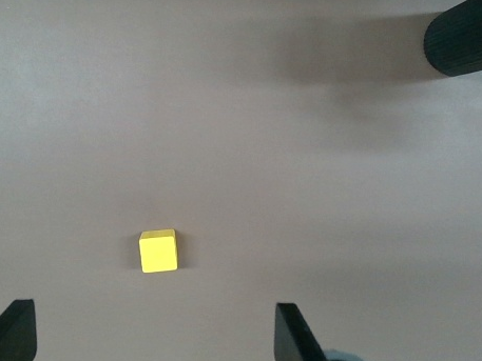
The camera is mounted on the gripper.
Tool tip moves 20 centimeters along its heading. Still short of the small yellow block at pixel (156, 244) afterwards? yep
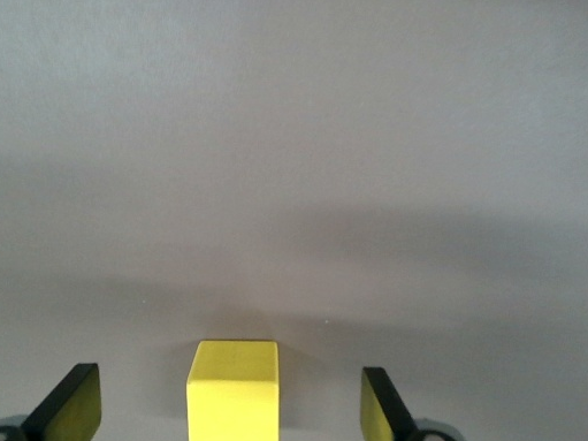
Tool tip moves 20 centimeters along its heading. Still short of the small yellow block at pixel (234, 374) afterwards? nope
